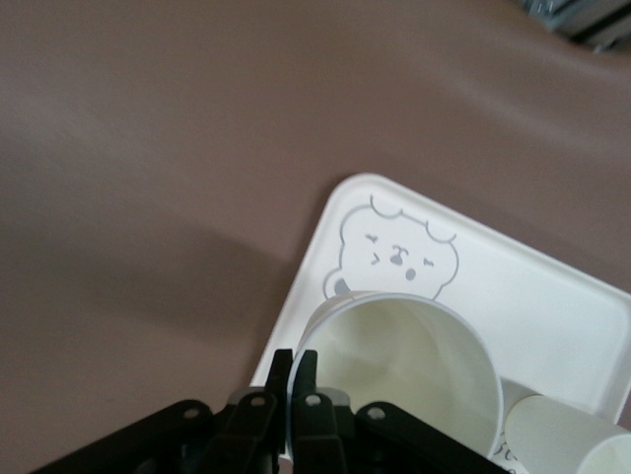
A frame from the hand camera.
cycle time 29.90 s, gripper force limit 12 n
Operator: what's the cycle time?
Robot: 29.90 s
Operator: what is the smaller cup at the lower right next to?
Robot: the bigger cup in the gripper
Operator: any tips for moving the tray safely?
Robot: keep it level and move it slowly so nothing on it slides or tips over.
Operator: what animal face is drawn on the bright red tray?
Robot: the tray is actually white, and the face on it looks like a bear.
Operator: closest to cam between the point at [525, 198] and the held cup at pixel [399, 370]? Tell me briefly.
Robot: That would be the held cup at pixel [399, 370].
